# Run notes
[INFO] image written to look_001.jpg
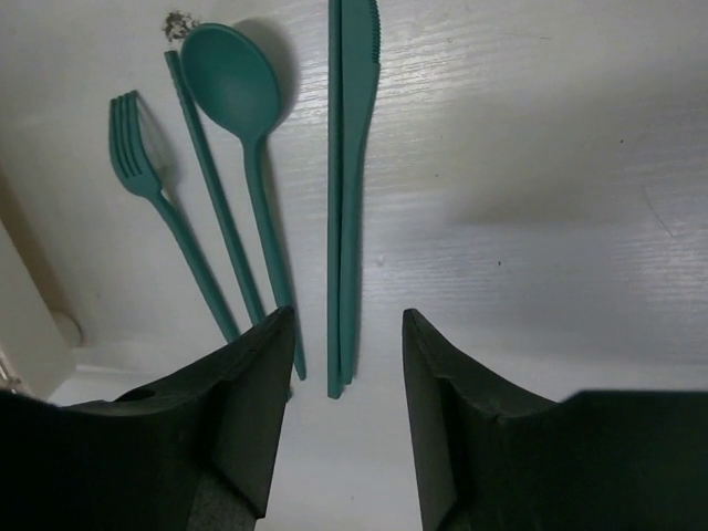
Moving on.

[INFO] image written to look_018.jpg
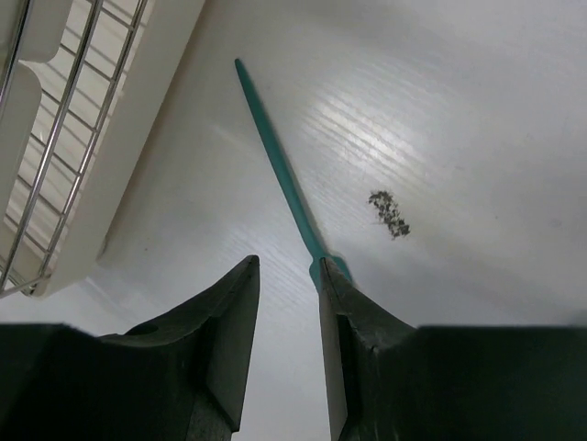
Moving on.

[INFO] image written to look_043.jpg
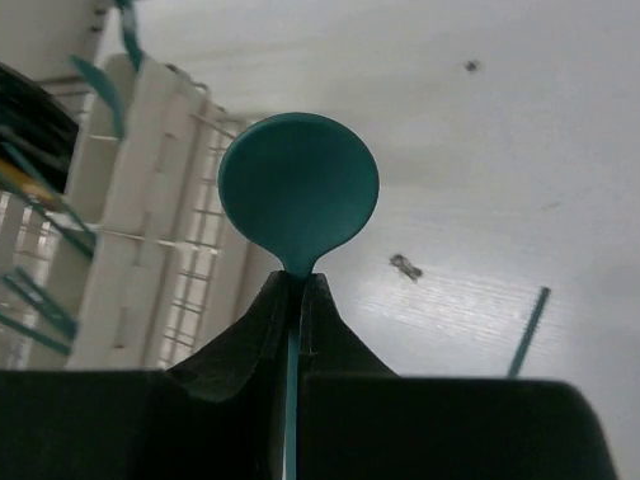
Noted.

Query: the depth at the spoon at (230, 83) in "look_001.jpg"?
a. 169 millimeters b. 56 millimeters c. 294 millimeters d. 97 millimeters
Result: a.
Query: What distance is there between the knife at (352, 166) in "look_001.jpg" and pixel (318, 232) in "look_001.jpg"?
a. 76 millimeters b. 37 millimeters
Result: b.
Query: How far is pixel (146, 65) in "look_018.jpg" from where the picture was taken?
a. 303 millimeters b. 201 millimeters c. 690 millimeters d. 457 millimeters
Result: b.
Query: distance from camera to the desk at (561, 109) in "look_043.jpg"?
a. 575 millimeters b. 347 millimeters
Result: b.
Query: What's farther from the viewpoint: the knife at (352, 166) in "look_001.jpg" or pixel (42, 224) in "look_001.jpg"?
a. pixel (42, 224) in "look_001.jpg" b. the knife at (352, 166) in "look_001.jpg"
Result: a.
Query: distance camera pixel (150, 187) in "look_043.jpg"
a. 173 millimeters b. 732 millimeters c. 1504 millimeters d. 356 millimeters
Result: d.
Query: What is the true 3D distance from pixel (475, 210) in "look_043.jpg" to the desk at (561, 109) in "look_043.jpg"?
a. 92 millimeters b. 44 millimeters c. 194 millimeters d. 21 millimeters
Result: a.
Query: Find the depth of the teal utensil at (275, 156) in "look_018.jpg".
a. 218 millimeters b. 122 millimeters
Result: a.
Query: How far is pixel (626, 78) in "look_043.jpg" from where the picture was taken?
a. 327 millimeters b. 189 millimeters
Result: a.
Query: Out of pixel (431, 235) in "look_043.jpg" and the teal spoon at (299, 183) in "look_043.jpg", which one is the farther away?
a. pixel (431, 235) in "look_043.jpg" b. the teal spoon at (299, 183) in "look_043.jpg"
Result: a.
